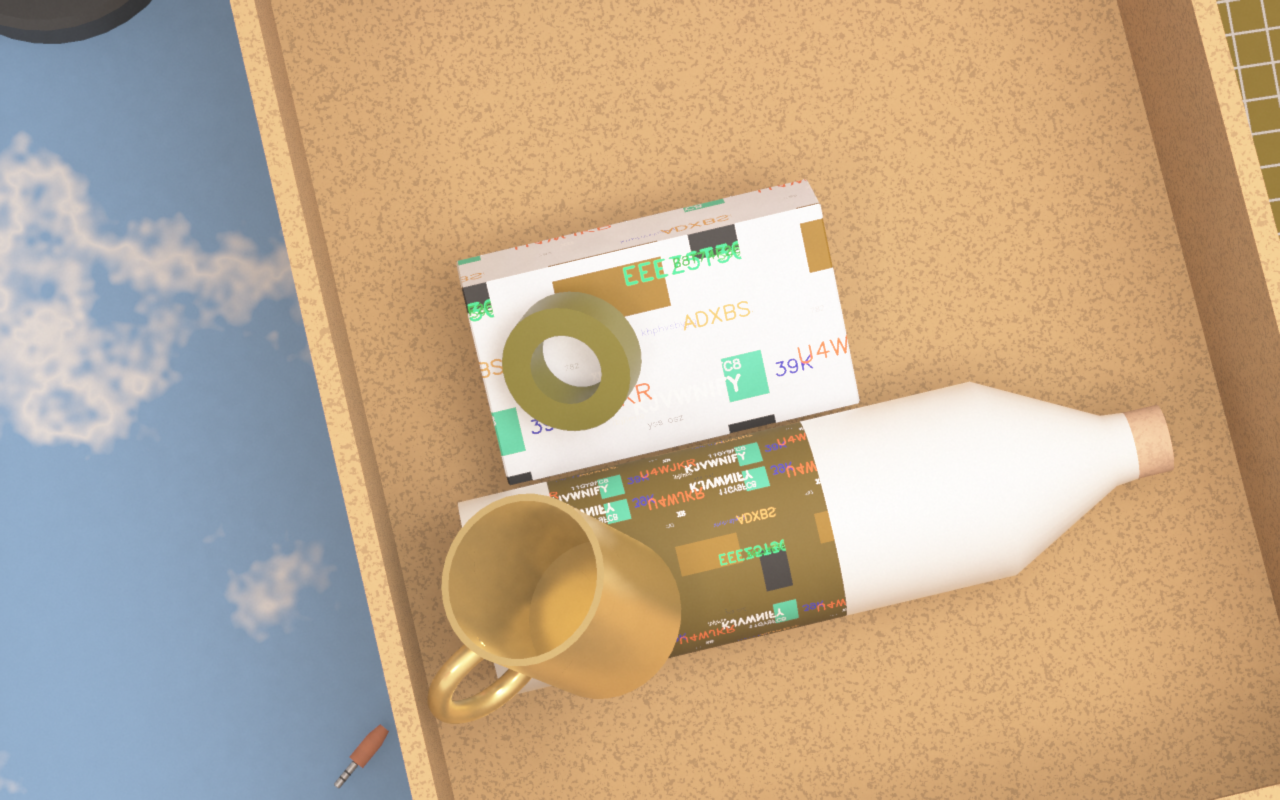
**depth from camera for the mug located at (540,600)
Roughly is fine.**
about 1.6 m

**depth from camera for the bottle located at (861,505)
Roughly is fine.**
about 1.6 m

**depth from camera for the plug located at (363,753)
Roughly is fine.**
about 1.7 m

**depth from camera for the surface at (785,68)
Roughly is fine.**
about 1.7 m

